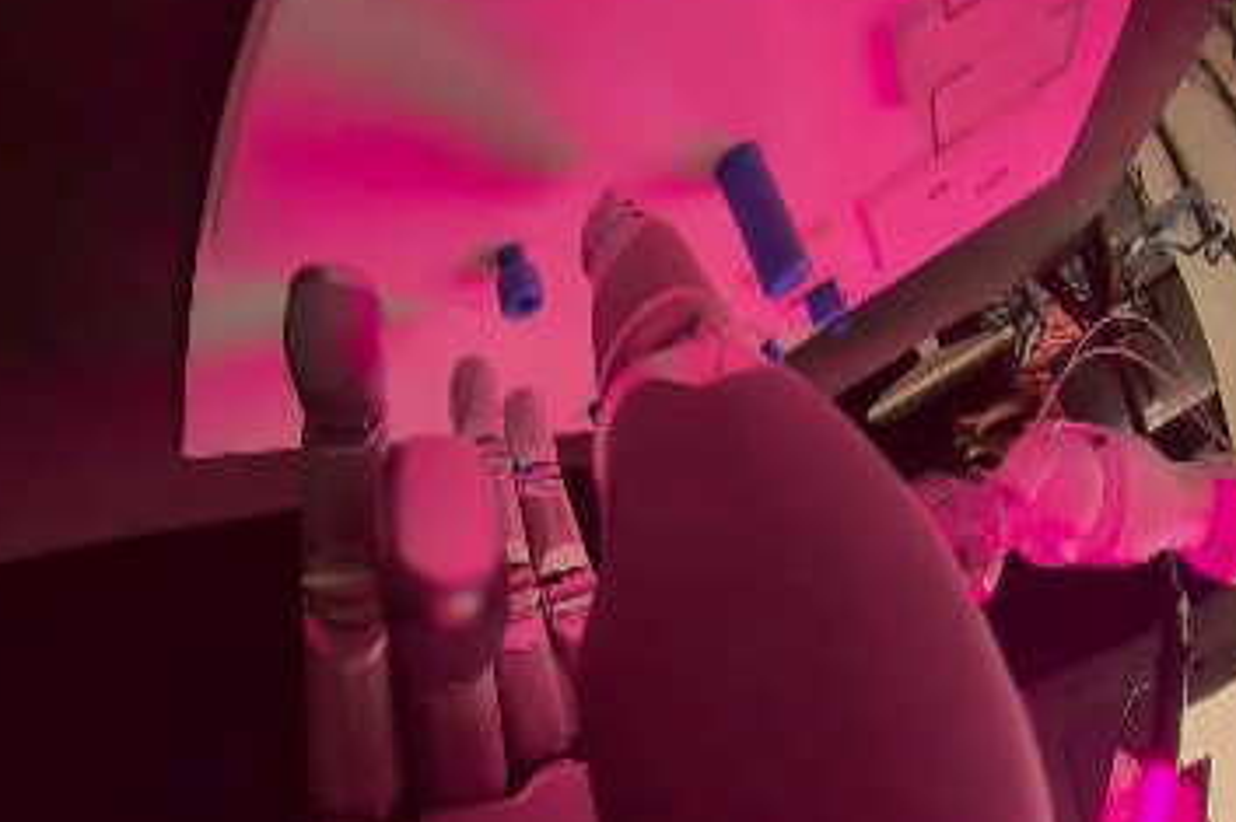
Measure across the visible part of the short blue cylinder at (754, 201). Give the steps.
Real size: about 3.9 cm
Edges: (732, 150), (792, 289)
Apparent size = sqrt((792 - 732)^2 + (289 - 150)^2) = 151 px
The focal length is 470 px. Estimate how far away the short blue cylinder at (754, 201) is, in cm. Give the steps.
Distance = focal length * real size / apparent size = 470 * 3.9 / 151 = 12.1 cm
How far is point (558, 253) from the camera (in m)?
0.143
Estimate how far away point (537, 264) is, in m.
0.142
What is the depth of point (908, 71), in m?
0.123
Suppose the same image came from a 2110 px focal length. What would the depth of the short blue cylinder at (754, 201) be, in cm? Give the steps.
Distance = focal length * real size / apparent size = 2110 * 3.9 / 151 = 54.5 cm
